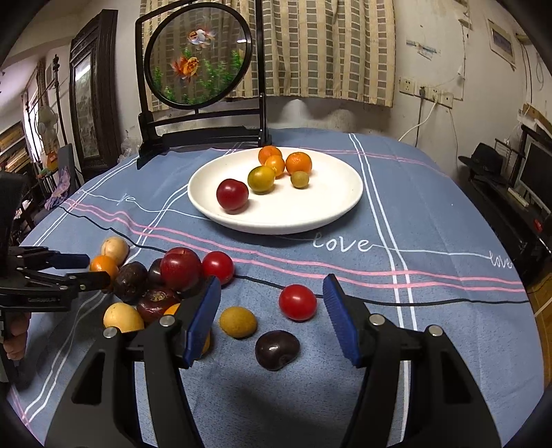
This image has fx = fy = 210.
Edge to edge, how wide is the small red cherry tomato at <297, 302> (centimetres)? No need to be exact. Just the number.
3
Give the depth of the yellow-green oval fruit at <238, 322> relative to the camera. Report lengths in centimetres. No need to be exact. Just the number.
14
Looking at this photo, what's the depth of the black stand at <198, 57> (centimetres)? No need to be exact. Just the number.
36
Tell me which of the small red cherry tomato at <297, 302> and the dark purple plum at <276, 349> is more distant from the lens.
small red cherry tomato
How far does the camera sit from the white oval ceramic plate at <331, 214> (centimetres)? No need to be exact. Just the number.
22
